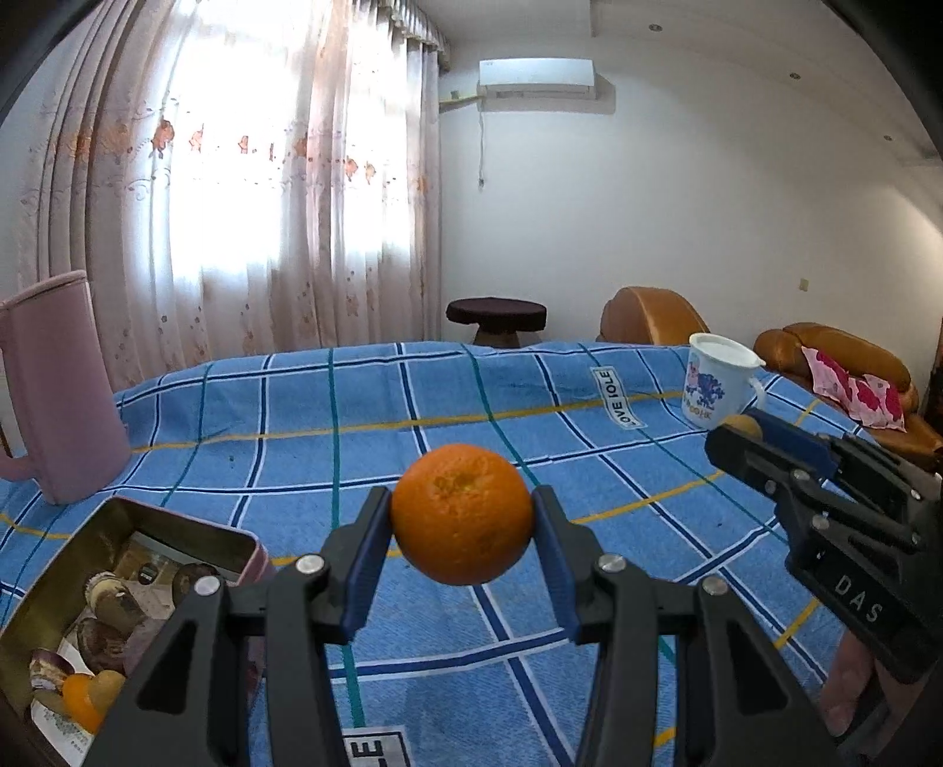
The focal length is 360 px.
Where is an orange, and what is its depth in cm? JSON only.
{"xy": [461, 513], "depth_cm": 9.7}
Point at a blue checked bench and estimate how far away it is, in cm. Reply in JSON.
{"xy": [447, 395], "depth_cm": 37.3}
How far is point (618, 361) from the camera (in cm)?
42.4
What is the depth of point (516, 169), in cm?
210.0
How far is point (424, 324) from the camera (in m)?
2.336
